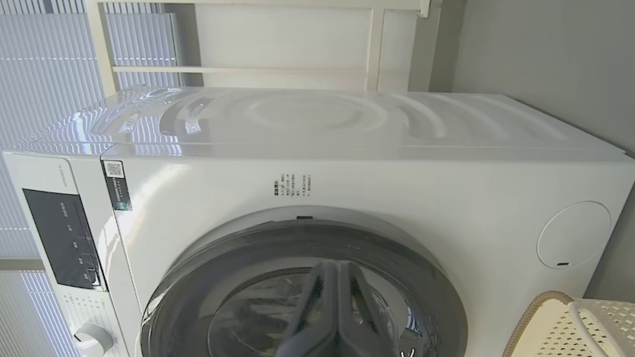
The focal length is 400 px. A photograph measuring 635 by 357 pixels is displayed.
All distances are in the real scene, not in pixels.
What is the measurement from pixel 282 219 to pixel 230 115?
0.22 metres

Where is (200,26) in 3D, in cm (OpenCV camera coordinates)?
(-33.0, -42.9, 115.4)

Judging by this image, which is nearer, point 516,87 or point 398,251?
point 398,251

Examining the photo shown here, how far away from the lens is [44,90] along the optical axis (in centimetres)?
127.6

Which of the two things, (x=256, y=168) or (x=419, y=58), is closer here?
(x=256, y=168)

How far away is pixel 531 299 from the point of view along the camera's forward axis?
552 millimetres

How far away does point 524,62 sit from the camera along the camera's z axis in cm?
78.3

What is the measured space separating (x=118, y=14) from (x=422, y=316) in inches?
45.09

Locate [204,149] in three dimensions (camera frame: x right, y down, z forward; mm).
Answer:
(-134, -33, 476)

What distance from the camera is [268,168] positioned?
0.46 meters

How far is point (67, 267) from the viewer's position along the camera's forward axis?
0.51m

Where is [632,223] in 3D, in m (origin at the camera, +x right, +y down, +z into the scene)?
(0.418, 0.059, 0.507)

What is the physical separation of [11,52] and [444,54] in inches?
50.90

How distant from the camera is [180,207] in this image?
0.47 meters

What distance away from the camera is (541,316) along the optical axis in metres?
0.52

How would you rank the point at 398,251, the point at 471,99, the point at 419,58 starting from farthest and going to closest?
1. the point at 419,58
2. the point at 471,99
3. the point at 398,251

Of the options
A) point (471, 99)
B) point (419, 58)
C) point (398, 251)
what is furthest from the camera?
point (419, 58)

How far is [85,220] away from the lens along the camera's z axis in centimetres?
47.9

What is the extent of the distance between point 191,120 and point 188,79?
2.320 ft

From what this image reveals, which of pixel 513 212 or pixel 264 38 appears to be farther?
pixel 264 38

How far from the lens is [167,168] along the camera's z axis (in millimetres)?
453

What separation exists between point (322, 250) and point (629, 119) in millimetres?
449

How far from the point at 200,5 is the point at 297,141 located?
0.82 m
